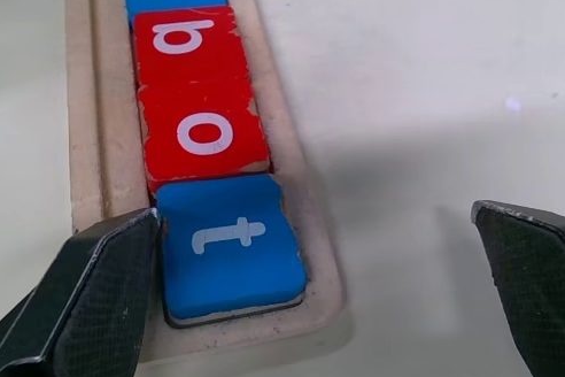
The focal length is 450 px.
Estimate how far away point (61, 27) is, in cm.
13.9
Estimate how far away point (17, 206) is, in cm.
11.0
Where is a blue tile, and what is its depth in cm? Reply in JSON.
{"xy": [231, 249], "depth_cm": 10.2}
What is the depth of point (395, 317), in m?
0.108
